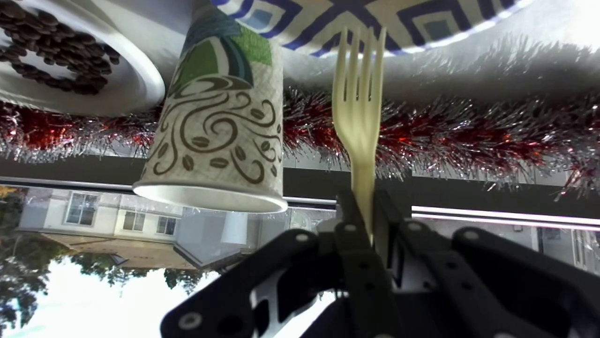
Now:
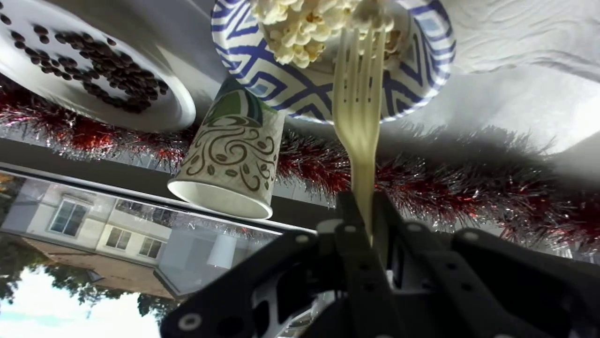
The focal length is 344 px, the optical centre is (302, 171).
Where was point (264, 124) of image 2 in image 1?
[255, 82]
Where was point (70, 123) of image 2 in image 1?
[13, 119]
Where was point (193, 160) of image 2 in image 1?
[161, 152]
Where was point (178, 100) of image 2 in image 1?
[135, 68]
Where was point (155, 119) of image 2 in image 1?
[117, 98]
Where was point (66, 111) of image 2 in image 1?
[5, 105]
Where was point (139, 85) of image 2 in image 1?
[81, 55]
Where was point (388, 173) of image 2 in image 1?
[425, 125]
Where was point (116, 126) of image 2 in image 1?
[73, 115]
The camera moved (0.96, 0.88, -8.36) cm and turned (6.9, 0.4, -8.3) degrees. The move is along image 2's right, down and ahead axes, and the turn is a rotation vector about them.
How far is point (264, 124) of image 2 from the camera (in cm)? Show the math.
Match in image 1: (255, 82)
Lens distortion: small
Corrected for the turn = (255, 82) rotated by (-6.9, -0.4, 8.3) degrees = (264, 119)
Disparity in y = 119 - 124 = -5 px, too small to triangulate
Depth: about 27.7 cm
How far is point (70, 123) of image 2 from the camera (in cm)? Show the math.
Match in image 1: (13, 119)
Lens distortion: small
Corrected for the turn = (13, 119) rotated by (-6.9, -0.4, 8.3) degrees = (22, 120)
Disparity in x = 22 - 70 = -48 px
Pixels from centre = 22 - 302 = -280 px
Depth = (focal length * move right - pixels from centre * move ahead) / disparity = (344 * 0.96 - (-280) * (-8.36)) / (-48) = (330.24 - 2340.8) / (-48) = -2010.56 / (-48) = 41.9 cm
